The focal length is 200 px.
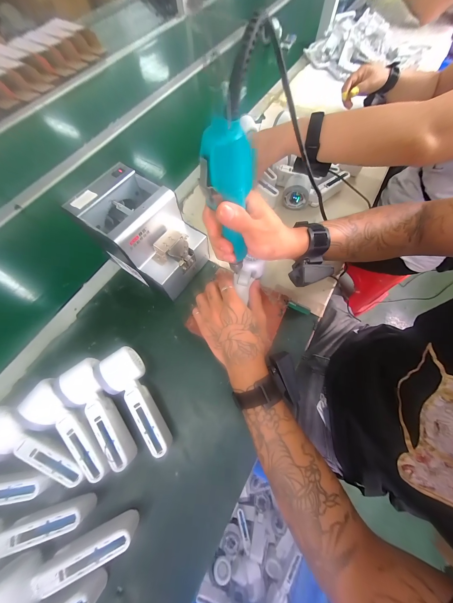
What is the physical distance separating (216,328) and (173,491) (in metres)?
0.243

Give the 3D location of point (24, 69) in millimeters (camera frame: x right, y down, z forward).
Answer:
(-710, -817, 698)

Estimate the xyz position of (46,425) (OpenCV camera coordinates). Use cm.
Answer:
(-25.9, 17.9, 28.5)

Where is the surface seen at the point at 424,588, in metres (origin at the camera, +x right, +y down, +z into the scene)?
(0.164, 0.239, 0.165)

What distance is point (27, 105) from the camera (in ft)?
2.323

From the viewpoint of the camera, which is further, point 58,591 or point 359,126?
point 359,126

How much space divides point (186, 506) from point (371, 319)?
1.234m

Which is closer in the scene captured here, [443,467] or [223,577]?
[443,467]

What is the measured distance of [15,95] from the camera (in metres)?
0.686

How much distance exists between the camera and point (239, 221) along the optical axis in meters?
0.208

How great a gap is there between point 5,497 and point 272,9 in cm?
195.9

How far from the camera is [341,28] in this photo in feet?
2.402

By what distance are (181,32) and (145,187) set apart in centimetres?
120.6

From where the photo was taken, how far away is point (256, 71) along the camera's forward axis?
936 mm

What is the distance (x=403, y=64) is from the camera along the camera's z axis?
65.3 cm

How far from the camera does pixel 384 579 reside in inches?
7.04

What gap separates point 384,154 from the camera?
1.084ft

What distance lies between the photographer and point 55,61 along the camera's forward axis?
2.457 feet

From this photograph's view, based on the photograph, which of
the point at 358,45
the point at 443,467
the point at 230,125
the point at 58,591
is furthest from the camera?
the point at 358,45

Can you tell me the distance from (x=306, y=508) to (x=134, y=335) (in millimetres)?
343

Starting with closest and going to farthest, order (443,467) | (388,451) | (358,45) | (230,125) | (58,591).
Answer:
(230,125), (443,467), (58,591), (388,451), (358,45)

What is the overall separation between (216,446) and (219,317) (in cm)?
19.6
